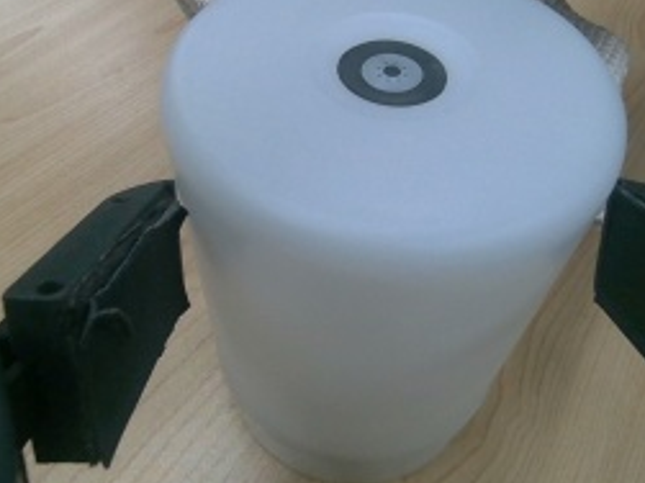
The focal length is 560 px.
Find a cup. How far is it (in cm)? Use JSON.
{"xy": [391, 206], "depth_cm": 6.8}
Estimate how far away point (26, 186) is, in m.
0.231
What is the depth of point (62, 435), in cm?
6.8
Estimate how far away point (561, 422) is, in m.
0.178
